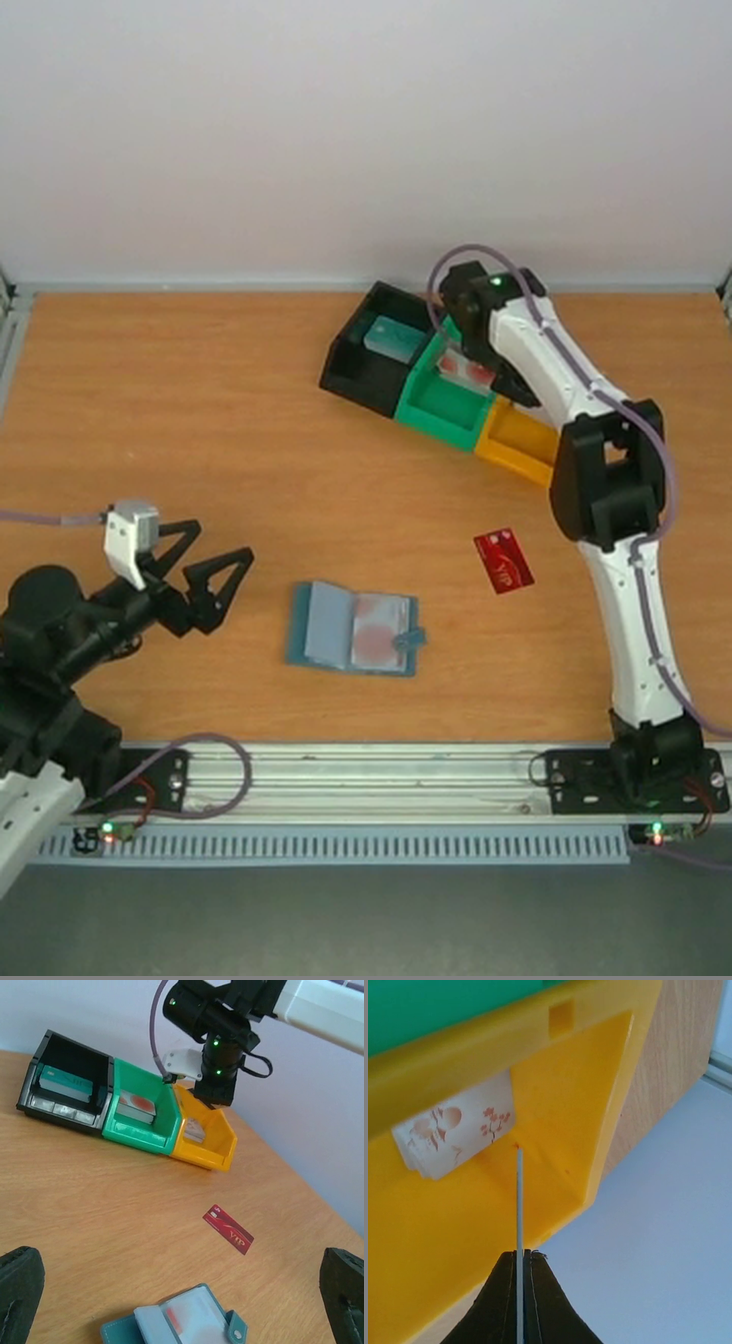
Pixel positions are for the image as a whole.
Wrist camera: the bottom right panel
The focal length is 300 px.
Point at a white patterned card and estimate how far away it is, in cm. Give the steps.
Position in the image: (454, 1132)
Edges: (403, 1159), (513, 1103)
Apparent span = √((513 − 403)² + (1159 − 1103)²) = 123 px
Real span ≈ 6.0 cm
Depth = focal length × real span / apparent span = 300 × 6.0 / 123 = 14.6 cm
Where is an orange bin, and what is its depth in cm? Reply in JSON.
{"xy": [430, 1230], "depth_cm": 14.7}
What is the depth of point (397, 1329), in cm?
12.3
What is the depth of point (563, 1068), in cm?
10.8
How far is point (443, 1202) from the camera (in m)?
0.155
